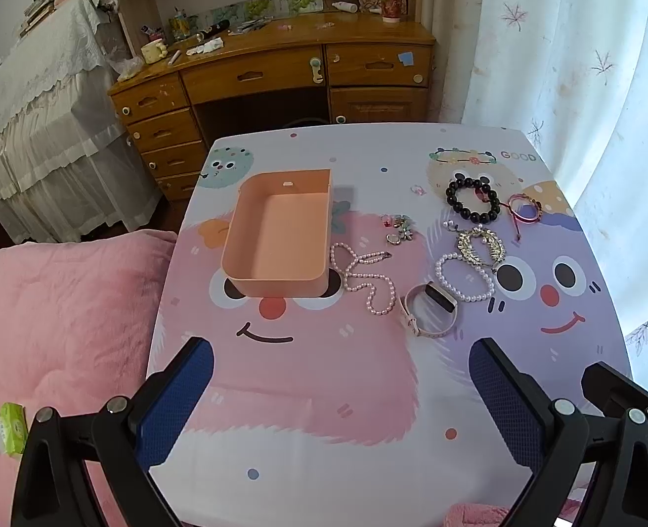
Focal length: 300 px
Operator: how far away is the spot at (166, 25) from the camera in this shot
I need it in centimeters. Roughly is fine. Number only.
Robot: 94
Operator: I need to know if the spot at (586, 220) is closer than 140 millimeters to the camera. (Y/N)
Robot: N
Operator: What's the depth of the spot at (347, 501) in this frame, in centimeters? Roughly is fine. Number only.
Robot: 24
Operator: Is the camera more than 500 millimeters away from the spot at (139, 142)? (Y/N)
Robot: Y
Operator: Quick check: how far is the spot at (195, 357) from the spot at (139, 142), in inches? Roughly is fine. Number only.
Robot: 51
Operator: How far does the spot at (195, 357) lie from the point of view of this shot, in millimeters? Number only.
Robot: 97
